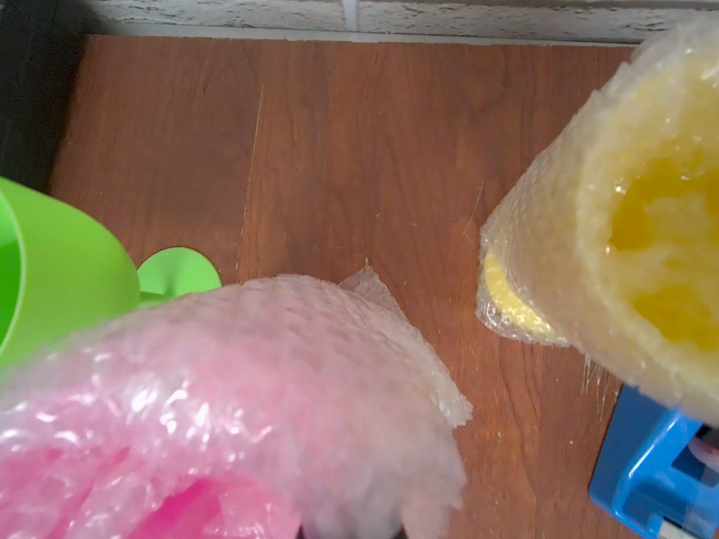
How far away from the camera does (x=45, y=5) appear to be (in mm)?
290

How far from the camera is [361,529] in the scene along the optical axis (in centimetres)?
6.9

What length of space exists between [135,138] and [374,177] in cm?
19.4

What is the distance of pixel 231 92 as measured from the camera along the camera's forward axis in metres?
0.31

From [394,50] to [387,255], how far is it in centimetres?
15.1

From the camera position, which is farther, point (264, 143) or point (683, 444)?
point (264, 143)

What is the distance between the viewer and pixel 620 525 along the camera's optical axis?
0.817 ft

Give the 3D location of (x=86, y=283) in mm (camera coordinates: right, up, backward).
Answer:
(-110, -5, -159)

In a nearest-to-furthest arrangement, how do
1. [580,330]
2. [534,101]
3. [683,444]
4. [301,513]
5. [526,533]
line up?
[301,513], [580,330], [683,444], [526,533], [534,101]

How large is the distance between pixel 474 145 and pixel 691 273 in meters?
0.18

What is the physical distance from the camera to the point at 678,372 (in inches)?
3.86

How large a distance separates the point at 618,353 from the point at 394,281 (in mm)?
180

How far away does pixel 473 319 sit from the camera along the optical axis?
271mm

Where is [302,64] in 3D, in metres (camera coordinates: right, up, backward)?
(-0.046, 0.153, -0.312)

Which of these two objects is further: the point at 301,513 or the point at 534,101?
the point at 534,101

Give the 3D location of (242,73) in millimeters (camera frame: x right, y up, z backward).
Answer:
(-94, 148, -315)

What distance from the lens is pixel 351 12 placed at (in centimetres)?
31.4

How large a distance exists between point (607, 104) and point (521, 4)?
0.754ft

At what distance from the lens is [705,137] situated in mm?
117

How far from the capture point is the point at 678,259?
0.13 metres

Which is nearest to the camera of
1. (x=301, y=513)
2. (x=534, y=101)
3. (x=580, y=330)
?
(x=301, y=513)

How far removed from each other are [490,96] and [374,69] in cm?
9.0
